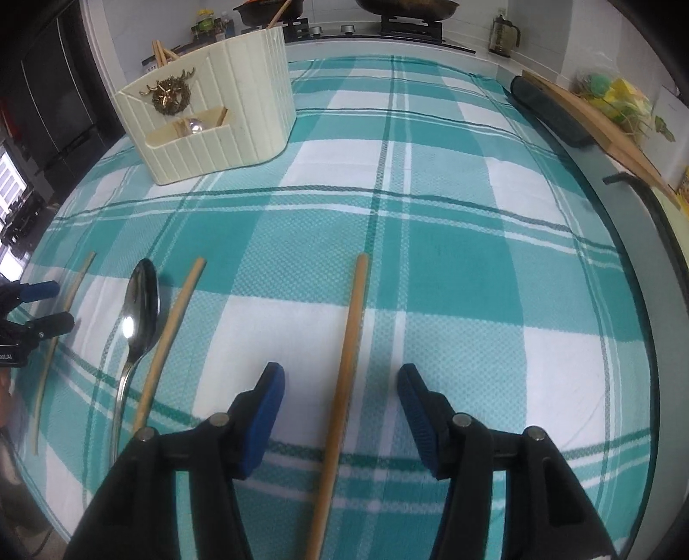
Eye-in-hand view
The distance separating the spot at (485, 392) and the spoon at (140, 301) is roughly 8 inches.
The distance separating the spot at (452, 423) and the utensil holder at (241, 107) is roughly 9 inches.
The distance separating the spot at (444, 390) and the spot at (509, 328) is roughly 2 inches.
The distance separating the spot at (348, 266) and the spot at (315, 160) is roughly 5 inches.
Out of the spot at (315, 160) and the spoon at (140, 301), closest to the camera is the spoon at (140, 301).
